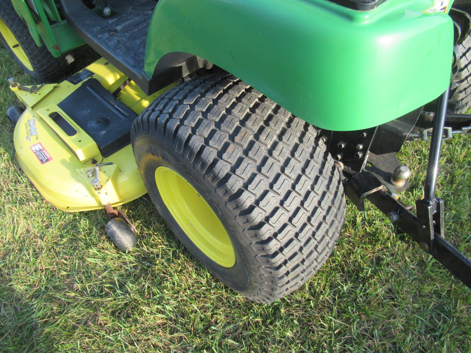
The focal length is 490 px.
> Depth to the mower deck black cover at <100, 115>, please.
That's 1872mm.
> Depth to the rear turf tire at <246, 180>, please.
That's 1240mm.
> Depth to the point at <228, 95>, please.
That's 1330mm.
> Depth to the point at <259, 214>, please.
That's 1245mm.
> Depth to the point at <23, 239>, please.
That's 1845mm.
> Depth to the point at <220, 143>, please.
That's 1256mm.
